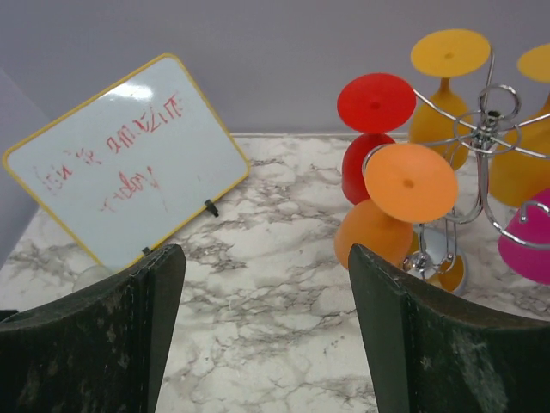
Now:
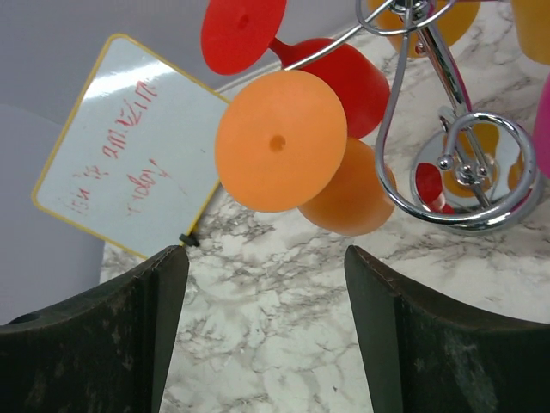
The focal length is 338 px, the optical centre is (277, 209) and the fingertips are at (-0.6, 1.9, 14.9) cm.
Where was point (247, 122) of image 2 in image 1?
[392, 165]
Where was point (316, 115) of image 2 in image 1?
[437, 176]
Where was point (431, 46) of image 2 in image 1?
[479, 165]
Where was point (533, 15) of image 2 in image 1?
[506, 174]
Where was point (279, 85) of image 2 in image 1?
[413, 150]
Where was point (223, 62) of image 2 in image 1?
[355, 122]
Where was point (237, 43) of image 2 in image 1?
[369, 116]
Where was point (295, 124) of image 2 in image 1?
[423, 177]
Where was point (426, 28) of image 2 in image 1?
[480, 155]
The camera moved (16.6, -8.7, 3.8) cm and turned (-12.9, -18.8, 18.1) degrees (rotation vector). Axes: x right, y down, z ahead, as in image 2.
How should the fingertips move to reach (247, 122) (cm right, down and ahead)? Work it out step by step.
In image 1: (392, 165)
Lens distortion: small
With the camera's turn undone = (392, 165) rotated by (12.9, 18.8, -18.1) degrees = (511, 3)
Shift in x = 511 - 247 = 264 px
Pixels from centre = 511 - 277 = 234 px
Depth = (focal length * move right - pixels from centre * move ahead) / shift = (338 * 16.6 - 234 * 3.8) / 264 = (5610.8 - 889.2) / 264 = 4721.6 / 264 = 17.9 cm
Right of the camera = (x - centre x) * depth / focal length = (247 - 277) * 17.9 / 338 = -1.6 cm
Down from the camera = (y - centre y) * depth / focal length = (122 - 209) * 17.9 / 338 = -4.6 cm
From the fingertips = (right, down, depth) - fingertips = (-1.6, -4.6, 17.9) - (-0.6, 1.9, 14.9) = (-1.0, -6.5, 3.0) cm
Is that point where the fingertips would close? no
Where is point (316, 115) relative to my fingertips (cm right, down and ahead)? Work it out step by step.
In image 1: (437, 176)
Lens distortion: small
With the camera's turn undone = (437, 176) rotated by (12.9, 18.8, -18.1) degrees = (583, -11)
Shift in x = 583 - 316 = 267 px
Pixels from centre = 583 - 277 = 306 px
Depth = (focal length * move right - pixels from centre * move ahead) / shift = (338 * 16.6 - 306 * 3.8) / 267 = (5610.8 - 1162.8) / 267 = 4448 / 267 = 16.7 cm
Right of the camera = (x - centre x) * depth / focal length = (316 - 277) * 16.7 / 338 = 1.9 cm
Down from the camera = (y - centre y) * depth / focal length = (115 - 209) * 16.7 / 338 = -4.6 cm
From the fingertips = (right, down, depth) - fingertips = (1.9, -4.6, 16.7) - (-0.6, 1.9, 14.9) = (2.5, -6.5, 1.8) cm
Is that point where the fingertips would close? no
